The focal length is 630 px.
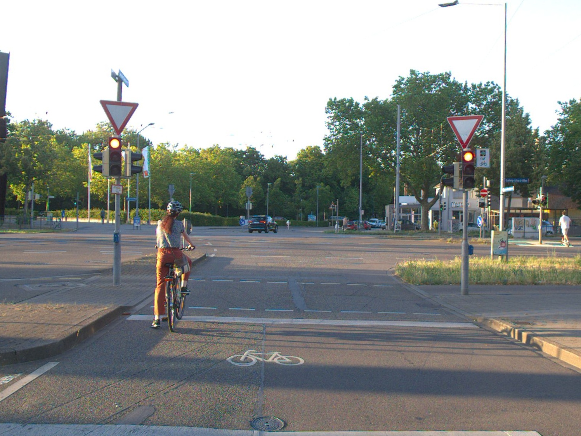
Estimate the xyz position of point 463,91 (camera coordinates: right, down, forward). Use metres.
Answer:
(19.22, -13.37, 69.36)

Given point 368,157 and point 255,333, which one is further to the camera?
point 368,157

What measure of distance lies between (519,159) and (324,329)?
183 feet

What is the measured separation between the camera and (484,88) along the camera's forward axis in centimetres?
6799

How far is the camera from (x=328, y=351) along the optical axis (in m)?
7.66

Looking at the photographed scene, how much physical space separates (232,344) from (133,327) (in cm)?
184

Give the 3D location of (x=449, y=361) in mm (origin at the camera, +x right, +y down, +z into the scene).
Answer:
(1838, 1579, 7221)

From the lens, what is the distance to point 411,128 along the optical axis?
67.3 m

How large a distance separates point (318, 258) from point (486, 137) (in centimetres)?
4908

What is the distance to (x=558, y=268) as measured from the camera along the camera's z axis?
64.8 feet

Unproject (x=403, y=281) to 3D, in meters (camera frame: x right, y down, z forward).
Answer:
(3.08, 1.65, 17.03)

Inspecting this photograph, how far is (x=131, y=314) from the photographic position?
33.8ft

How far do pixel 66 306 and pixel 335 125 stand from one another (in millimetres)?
60218

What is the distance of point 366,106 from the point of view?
6741cm

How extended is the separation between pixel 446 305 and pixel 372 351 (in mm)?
5536

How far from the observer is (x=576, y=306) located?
11494 mm

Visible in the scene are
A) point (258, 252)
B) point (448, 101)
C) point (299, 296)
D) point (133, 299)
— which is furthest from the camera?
point (448, 101)

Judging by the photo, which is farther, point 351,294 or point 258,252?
point 258,252

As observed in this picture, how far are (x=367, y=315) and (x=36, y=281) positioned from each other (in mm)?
8603

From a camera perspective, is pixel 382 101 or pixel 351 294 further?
pixel 382 101

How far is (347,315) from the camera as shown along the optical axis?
1083cm

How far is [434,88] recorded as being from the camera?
2610 inches

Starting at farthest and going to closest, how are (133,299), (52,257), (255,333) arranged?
(52,257) > (133,299) > (255,333)
